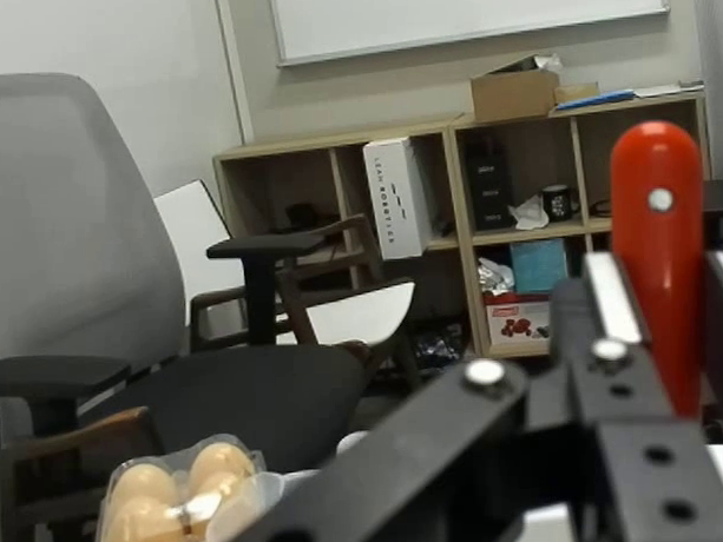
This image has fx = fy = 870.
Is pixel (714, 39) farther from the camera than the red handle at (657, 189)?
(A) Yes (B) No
A
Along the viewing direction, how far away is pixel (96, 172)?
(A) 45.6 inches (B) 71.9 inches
B
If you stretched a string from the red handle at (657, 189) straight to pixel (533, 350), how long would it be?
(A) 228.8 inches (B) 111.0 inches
B
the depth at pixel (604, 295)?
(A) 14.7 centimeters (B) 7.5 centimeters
A
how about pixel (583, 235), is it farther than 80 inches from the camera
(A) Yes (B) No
A
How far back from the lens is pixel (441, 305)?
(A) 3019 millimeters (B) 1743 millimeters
A
